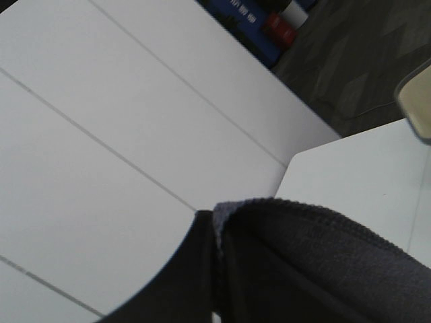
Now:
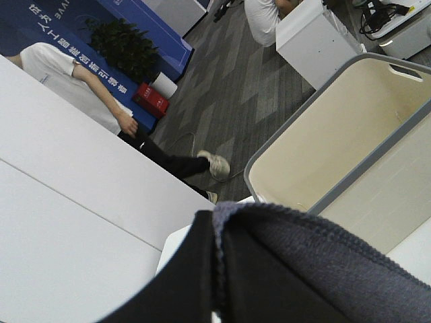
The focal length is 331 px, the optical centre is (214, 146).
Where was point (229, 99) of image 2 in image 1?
[368, 31]
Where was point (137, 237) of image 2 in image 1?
[268, 150]
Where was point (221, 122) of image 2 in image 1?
[354, 56]
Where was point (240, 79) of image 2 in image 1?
[385, 7]
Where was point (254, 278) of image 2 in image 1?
on the gripper
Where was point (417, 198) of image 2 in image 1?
out of view
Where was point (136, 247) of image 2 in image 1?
[266, 158]
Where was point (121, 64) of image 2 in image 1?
out of view
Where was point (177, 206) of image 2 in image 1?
[304, 131]
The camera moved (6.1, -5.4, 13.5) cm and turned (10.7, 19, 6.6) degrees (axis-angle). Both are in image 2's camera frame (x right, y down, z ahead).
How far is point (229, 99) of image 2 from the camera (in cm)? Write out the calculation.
In image 1: (368, 31)
Lens distortion: small
Corrected for the turn = (368, 31) rotated by (-10.7, -19, -6.6) degrees = (236, 95)
Parallax in x = 236 - 229 = 7 px, too small to triangulate
Depth by eye ≈ 332.7 cm
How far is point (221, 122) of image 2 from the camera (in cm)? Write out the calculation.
In image 1: (354, 56)
Lens distortion: small
Corrected for the turn = (354, 56) rotated by (-10.7, -19, -6.6) degrees = (228, 117)
Parallax in x = 228 - 221 = 7 px, too small to triangulate
Depth by eye ≈ 316.4 cm
